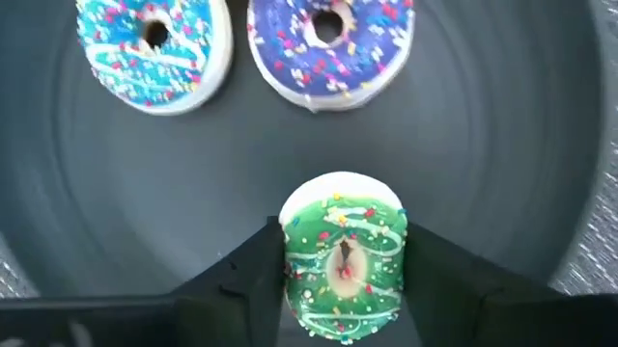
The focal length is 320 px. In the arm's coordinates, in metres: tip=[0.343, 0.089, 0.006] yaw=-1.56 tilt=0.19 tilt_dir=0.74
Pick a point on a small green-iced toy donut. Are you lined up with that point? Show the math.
Small green-iced toy donut: pixel (344, 253)
Where the gripper would land: (340, 229)
Offset right in the picture ≈ 0.002 m
Offset up in the picture ≈ 0.001 m
Picture right, in the arm's axes = (cos(yaw), sin(yaw)) = (cos(-1.56), sin(-1.56)) = (0.011, -1.000)
Picture up, in the arm's axes = (-sin(yaw), cos(yaw)) = (1.000, 0.011)
Move = offset right × picture right + offset up × picture up = 0.002 × (0.011, -1.000) + 0.001 × (1.000, 0.011) = (0.001, -0.002) m
New position = tip + move = (0.343, 0.089) + (0.001, -0.002) = (0.344, 0.087) m
Length of the move = √(0.001² + (-0.002)²) = 0.002 m
Lined up (within 0.02 m)? 0.002 < 0.02, so yes
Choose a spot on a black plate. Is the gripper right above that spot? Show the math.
Black plate: pixel (502, 193)
Where the gripper would land: (340, 229)
Offset right in the picture ≈ 0.053 m
Offset up in the picture ≈ 0.014 m
Picture right, in the arm's axes = (cos(yaw), sin(yaw)) = (cos(-1.56), sin(-1.56)) = (0.011, -1.000)
Picture up, in the arm's axes = (-sin(yaw), cos(yaw)) = (1.000, 0.011)
Move = offset right × picture right + offset up × picture up = 0.053 × (0.011, -1.000) + 0.014 × (1.000, 0.011) = (0.015, -0.053) m
New position = tip + move = (0.343, 0.089) + (0.015, -0.053) = (0.358, 0.036) m
Length of the move = √(0.015² + (-0.053)²) = 0.055 m
Lined up (within 0.02 m)? 0.055 ≥ 0.02, so no
